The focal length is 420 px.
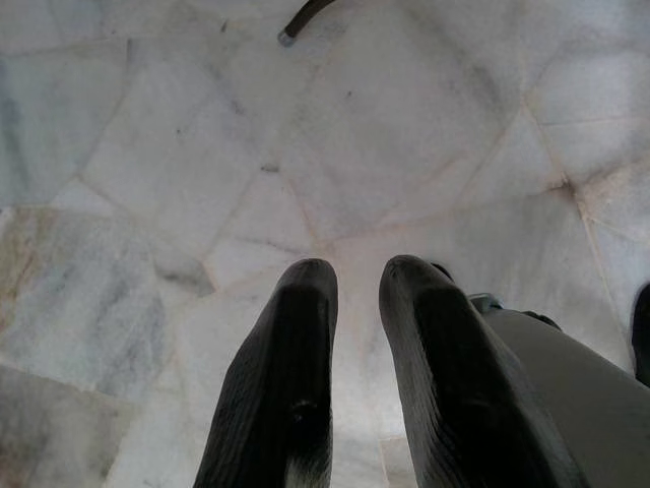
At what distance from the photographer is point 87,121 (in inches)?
32.62

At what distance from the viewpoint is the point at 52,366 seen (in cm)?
80.0

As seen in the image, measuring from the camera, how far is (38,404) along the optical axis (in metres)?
0.804

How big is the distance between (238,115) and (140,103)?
217 millimetres

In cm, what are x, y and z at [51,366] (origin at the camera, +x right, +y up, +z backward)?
(-53.8, -23.9, -80.1)

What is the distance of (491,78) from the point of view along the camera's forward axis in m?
0.650

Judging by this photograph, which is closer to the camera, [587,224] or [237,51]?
[587,224]

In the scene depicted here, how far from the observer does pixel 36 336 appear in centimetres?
81.2

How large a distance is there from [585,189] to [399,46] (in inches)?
14.48

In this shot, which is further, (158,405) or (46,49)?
(46,49)

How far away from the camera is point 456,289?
7.8 centimetres

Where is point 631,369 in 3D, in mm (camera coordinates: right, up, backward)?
(428, -178, -582)

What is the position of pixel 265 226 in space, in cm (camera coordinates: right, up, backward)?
(-10.8, 3.0, -71.4)

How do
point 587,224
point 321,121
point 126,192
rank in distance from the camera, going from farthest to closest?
1. point 126,192
2. point 321,121
3. point 587,224

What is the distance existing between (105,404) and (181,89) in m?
0.604

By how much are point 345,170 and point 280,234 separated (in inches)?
6.06

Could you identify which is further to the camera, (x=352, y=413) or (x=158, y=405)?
(x=158, y=405)

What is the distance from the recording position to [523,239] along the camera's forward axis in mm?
622

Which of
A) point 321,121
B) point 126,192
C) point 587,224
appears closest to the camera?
point 587,224

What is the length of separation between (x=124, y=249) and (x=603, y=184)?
813mm

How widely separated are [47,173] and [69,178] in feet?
0.190

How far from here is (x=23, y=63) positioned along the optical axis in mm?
871

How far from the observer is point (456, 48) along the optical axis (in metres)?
0.664
